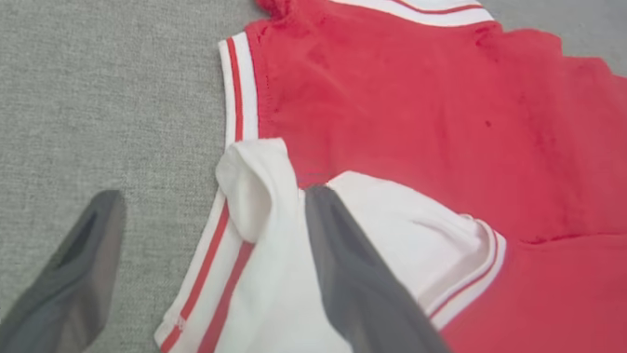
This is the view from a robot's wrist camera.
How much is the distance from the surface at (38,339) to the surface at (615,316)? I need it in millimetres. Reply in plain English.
I'd say 285mm.
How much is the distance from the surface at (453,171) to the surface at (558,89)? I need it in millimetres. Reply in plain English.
I'd say 116mm.
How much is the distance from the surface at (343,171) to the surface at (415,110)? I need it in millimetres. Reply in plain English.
I'd say 72mm.
